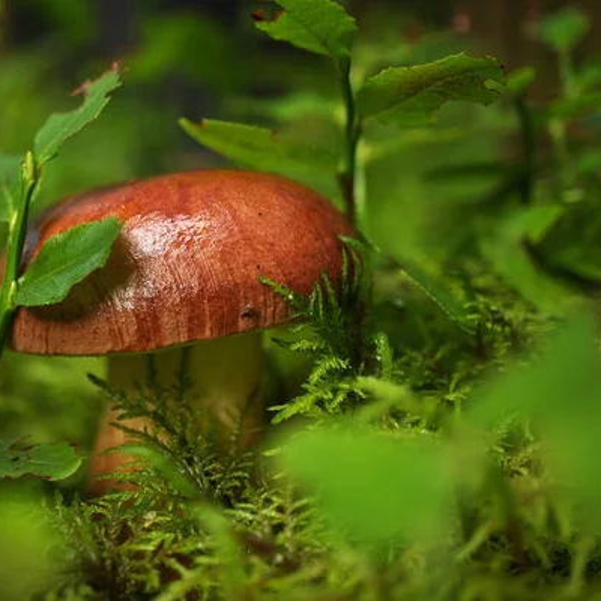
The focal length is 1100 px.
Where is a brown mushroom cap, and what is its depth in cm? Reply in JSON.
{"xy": [187, 263], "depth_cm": 21.1}
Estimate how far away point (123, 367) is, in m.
0.253
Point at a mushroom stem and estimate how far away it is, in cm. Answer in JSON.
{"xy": [208, 389], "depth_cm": 24.8}
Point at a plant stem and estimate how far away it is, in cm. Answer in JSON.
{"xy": [2, 305], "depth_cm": 21.6}
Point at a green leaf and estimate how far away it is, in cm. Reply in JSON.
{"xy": [373, 481], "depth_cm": 15.3}
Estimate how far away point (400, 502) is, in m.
0.151
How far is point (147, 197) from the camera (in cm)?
22.2
